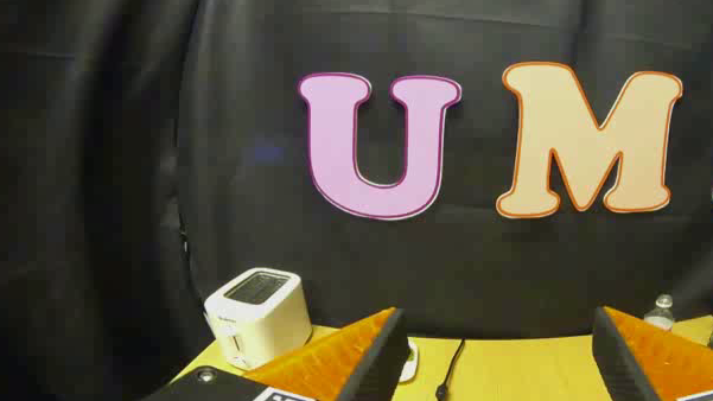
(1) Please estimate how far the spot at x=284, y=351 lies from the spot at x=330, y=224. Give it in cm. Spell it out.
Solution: thirty centimetres
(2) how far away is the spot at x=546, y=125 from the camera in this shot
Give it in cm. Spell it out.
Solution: fifty-seven centimetres
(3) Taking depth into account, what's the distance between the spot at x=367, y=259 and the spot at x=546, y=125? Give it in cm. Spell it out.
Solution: forty-five centimetres
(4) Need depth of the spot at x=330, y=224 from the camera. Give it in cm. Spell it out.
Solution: seventy-six centimetres
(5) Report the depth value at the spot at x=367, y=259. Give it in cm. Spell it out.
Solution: seventy-five centimetres
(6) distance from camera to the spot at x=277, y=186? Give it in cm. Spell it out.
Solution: seventy-eight centimetres
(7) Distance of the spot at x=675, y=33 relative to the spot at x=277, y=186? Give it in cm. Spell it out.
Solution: eighty-six centimetres
